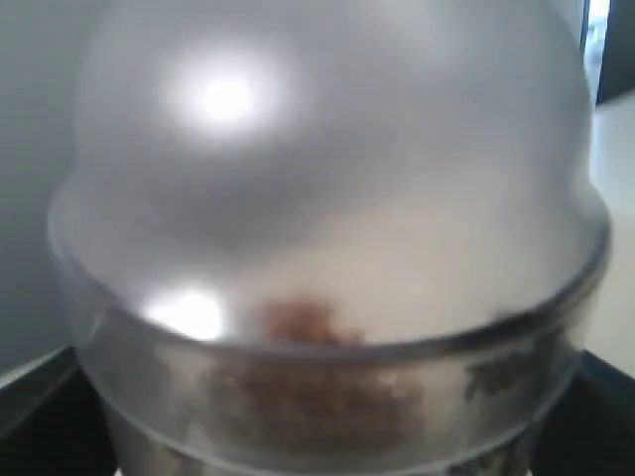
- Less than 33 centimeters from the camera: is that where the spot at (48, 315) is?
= no
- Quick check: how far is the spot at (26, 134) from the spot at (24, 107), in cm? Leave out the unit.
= 3.7
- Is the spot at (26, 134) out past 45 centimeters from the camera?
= yes
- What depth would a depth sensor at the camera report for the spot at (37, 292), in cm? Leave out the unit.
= 75.0
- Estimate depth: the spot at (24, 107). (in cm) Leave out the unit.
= 67.9
